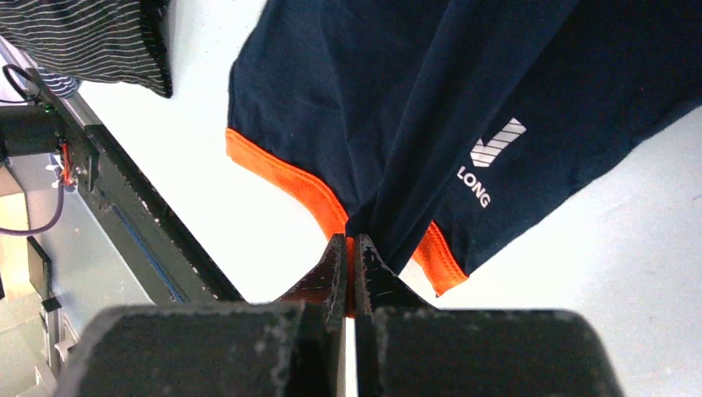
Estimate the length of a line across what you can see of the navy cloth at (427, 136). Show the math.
Real size: about 22.8 cm
Endpoints: (245, 136), (648, 136)
Size in the image = 648 - 245 = 403 px
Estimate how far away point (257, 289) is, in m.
0.311
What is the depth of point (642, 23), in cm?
12.5
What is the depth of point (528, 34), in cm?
13.6
